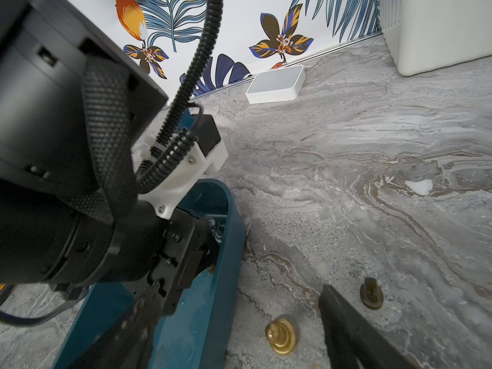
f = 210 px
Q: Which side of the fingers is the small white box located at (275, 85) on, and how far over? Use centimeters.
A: Right by 6.3 centimeters
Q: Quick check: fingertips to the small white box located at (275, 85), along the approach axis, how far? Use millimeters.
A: Approx. 370 millimeters
